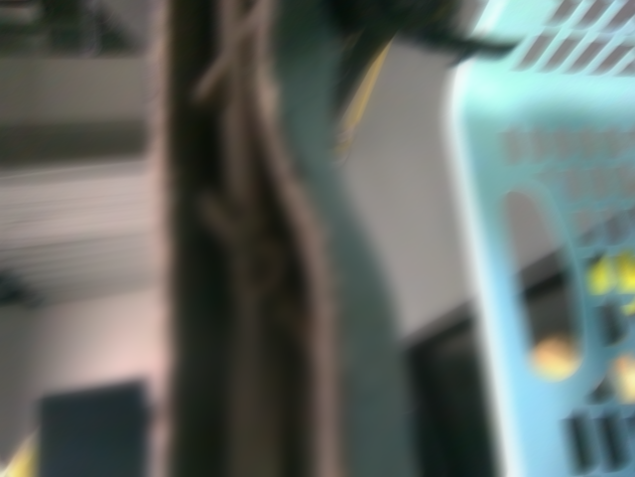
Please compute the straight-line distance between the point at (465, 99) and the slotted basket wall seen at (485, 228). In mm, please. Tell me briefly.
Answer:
75 millimetres or so.
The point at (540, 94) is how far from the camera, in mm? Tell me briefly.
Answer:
Around 244 millimetres.
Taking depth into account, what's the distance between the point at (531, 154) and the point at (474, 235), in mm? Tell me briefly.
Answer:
approx 68 millimetres
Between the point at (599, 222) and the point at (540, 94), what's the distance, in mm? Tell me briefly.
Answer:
About 87 millimetres, straight-line.
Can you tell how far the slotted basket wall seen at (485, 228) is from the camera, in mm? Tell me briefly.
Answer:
That's 211 millimetres.
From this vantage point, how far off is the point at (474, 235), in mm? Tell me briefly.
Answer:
Estimated at 209 millimetres.
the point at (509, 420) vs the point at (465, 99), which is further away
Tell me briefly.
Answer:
The point at (465, 99) is more distant.
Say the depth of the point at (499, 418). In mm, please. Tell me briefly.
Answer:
It's 173 millimetres away.
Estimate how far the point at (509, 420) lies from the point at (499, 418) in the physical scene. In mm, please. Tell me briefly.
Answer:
Estimated: 5 millimetres.
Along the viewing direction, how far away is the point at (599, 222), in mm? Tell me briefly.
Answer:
Estimated at 213 millimetres.
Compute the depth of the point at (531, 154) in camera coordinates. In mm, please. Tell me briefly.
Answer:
Depth: 233 millimetres.
